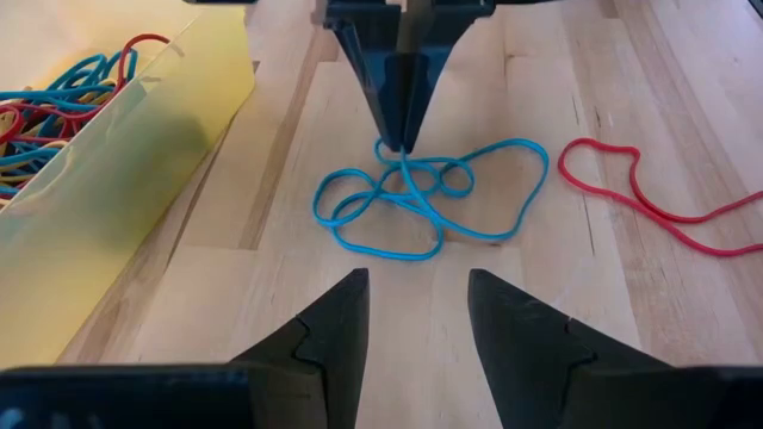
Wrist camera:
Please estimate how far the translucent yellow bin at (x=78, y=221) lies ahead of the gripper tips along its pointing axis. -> 0.054 metres
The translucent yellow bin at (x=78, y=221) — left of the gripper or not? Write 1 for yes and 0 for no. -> 1
